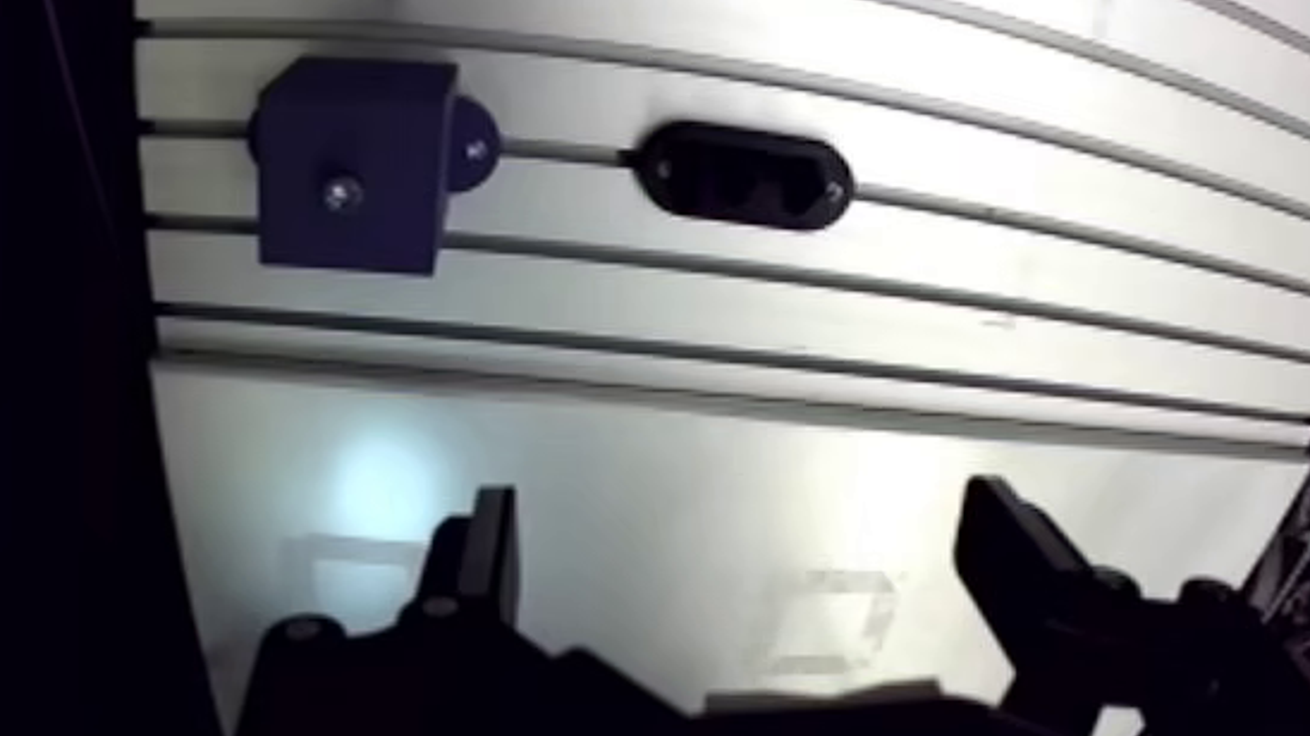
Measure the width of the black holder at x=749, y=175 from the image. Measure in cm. 4.5 centimetres
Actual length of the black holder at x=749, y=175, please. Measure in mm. I'd guess 110 millimetres.
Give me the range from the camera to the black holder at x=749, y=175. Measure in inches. Depth: 16.2 inches.
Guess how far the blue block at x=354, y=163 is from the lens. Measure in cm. Looks like 34.6 centimetres.
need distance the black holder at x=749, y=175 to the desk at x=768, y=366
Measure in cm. Around 11.6 centimetres, point to point.
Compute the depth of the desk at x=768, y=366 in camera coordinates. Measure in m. Around 0.486 metres.
